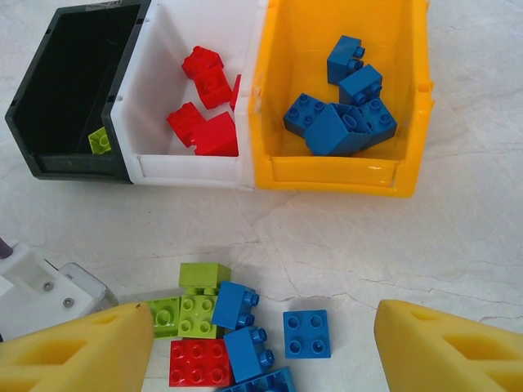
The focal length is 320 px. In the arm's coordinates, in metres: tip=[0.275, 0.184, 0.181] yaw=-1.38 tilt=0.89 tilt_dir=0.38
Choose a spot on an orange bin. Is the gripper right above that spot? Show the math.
Orange bin: at (335, 175)
Going straight down, the gripper lands at: (310, 329)
Offset right in the picture ~ 0.028 m
Offset up in the picture ~ 0.107 m
Picture right, in the arm's axes = (cos(yaw), sin(yaw)) = (cos(-1.38), sin(-1.38)) = (0.190, -0.982)
Picture up, in the arm's axes = (-sin(yaw), cos(yaw)) = (0.982, 0.190)
Move = offset right * picture right + offset up * picture up = 0.028 * (0.190, -0.982) + 0.107 * (0.982, 0.190) = (0.110, -0.007) m
Target = tip + move = (0.275, 0.184) + (0.110, -0.007) = (0.385, 0.177) m
Length of the move = sqrt(0.110**2 + (-0.007)**2) = 0.110 m
Lined up (within 0.02 m)? 0.110 >= 0.02, so no
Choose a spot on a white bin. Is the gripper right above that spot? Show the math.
White bin: at (188, 170)
Going straight down, the gripper lands at: (310, 329)
Offset right in the picture ~ -0.094 m
Offset up in the picture ~ 0.127 m
Picture right, in the arm's axes = (cos(yaw), sin(yaw)) = (cos(-1.38), sin(-1.38)) = (0.190, -0.982)
Picture up, in the arm's axes = (-sin(yaw), cos(yaw)) = (0.982, 0.190)
Move = offset right * picture right + offset up * picture up = -0.094 * (0.190, -0.982) + 0.127 * (0.982, 0.190) = (0.107, 0.116) m
Target = tip + move = (0.275, 0.184) + (0.107, 0.116) = (0.382, 0.300) m
Length of the move = sqrt(0.107**2 + 0.116**2) = 0.158 m
Lined up (within 0.02 m)? 0.158 >= 0.02, so no
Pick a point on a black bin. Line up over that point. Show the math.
Black bin: at (78, 167)
Going straight down, the gripper lands at: (310, 329)
Offset right in the picture ~ -0.214 m
Offset up in the picture ~ 0.148 m
Picture right, in the arm's axes = (cos(yaw), sin(yaw)) = (cos(-1.38), sin(-1.38)) = (0.190, -0.982)
Picture up, in the arm's axes = (-sin(yaw), cos(yaw)) = (0.982, 0.190)
Move = offset right * picture right + offset up * picture up = -0.214 * (0.190, -0.982) + 0.148 * (0.982, 0.190) = (0.105, 0.238) m
Target = tip + move = (0.275, 0.184) + (0.105, 0.238) = (0.380, 0.422) m
Length of the move = sqrt(0.105**2 + 0.238**2) = 0.260 m
Lined up before moving (within 0.02 m)? 0.260 >= 0.02, so no
